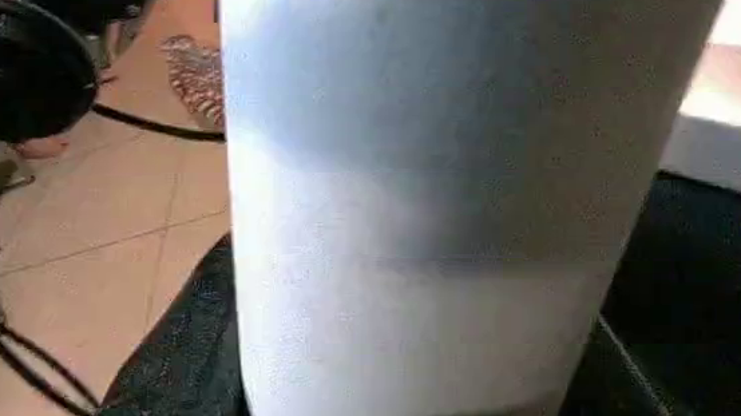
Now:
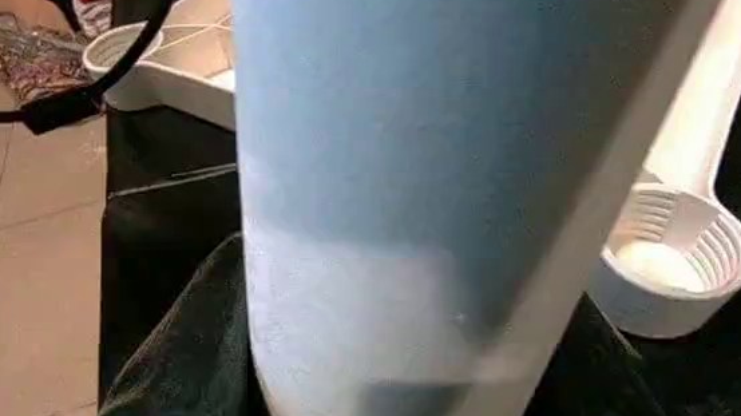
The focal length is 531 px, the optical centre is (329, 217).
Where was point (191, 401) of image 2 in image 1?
on the gripper
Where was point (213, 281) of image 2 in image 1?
on the gripper
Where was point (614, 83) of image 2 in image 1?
on the gripper
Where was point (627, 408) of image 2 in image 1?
on the gripper
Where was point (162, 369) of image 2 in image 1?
on the gripper
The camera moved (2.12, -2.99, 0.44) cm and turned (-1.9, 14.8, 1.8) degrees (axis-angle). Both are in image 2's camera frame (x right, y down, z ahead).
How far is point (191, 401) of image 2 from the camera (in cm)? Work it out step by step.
Match in image 1: it moves with the camera, so can't triangulate
Depth ≈ 6.1 cm
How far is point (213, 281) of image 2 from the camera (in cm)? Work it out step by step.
Match in image 1: it moves with the camera, so can't triangulate
Depth ≈ 7.9 cm
